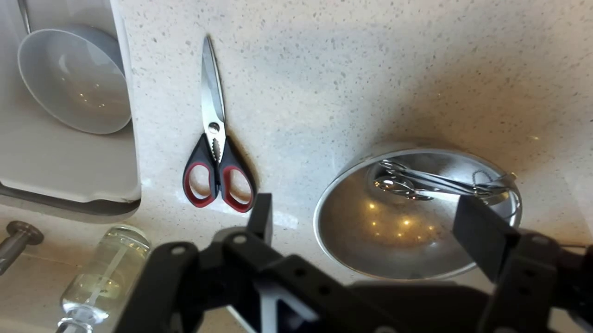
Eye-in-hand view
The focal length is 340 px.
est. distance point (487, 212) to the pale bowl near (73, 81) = 67.2 cm
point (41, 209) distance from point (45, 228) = 3.9 cm
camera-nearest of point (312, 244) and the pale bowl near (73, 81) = Point (312, 244)
